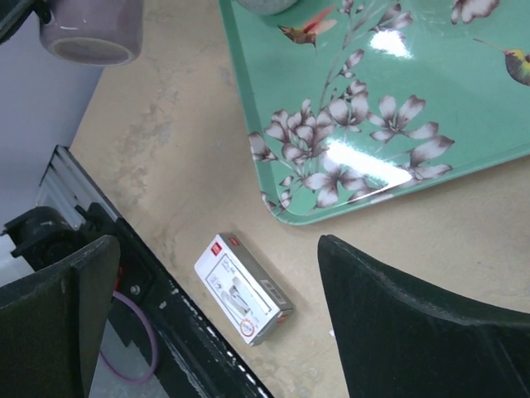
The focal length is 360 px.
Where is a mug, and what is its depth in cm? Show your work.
Position in the image: (92, 32)
Edges: (40, 33), (142, 33)
Span in pixels = 142 - 40 = 102 px
Real span ~ 7.8 cm
Depth = focal length * real span / span in pixels = 360 * 7.8 / 102 = 27.5 cm
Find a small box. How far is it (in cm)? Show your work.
Position in the image: (257, 307)
Edges: (207, 249), (274, 328)
Span in pixels = sqrt((274 - 207)**2 + (328 - 249)**2) = 104 px
Real span ~ 11.1 cm
Depth = focal length * real span / span in pixels = 360 * 11.1 / 104 = 38.4 cm
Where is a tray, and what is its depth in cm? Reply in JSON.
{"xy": [392, 108], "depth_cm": 32.9}
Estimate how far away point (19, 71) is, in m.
0.599
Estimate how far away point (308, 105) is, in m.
0.383
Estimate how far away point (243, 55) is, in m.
0.446
